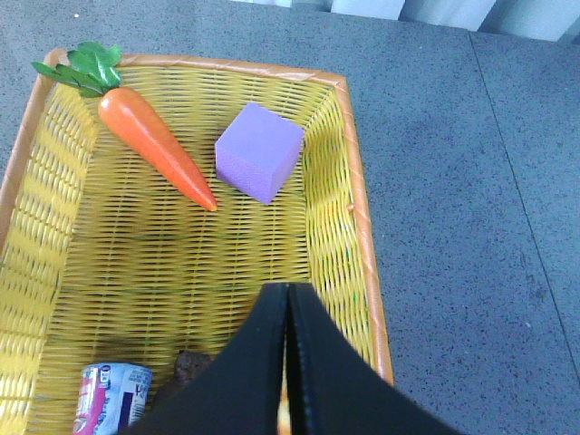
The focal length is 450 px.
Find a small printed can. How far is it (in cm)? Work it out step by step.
Pixel: (113, 387)
Edge pixels: (79, 395), (144, 405)
Span in the image = √((144 − 79)² + (405 − 395)²) = 66 px
Actual span ≈ 4.3 cm
Distance = focal length × actual span / span in the image = 450 × 4.3 / 66 = 29.3 cm
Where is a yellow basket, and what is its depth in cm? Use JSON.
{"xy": [120, 271], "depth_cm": 38.4}
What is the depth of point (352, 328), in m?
0.354
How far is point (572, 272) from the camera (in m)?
0.466
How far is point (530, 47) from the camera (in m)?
0.633
